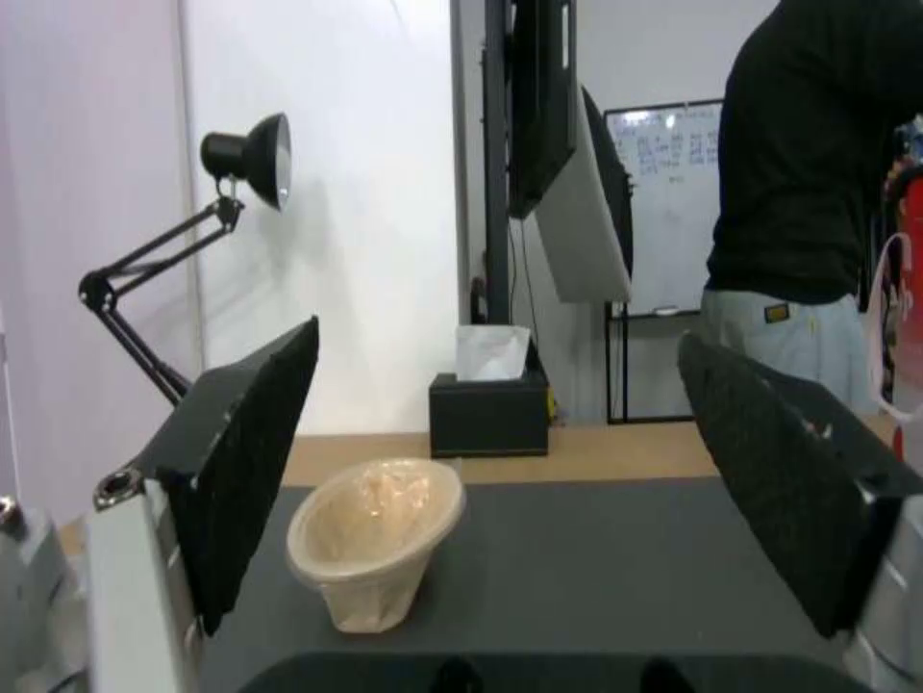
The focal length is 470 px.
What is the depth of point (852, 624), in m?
0.082
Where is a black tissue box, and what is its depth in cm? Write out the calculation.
Location: (479, 420)
Edge pixels: (430, 416), (547, 413)
Size in pixels = sqrt((547 - 430)^2 + (416 - 413)^2) = 117 px
True size ≈ 19.4 cm
Depth = focal length * true size / size in pixels = 470 * 19.4 / 117 = 77.9 cm
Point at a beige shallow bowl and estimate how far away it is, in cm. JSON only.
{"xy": [363, 535], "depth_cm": 48.6}
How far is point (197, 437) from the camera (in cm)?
8.6
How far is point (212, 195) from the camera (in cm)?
93.3
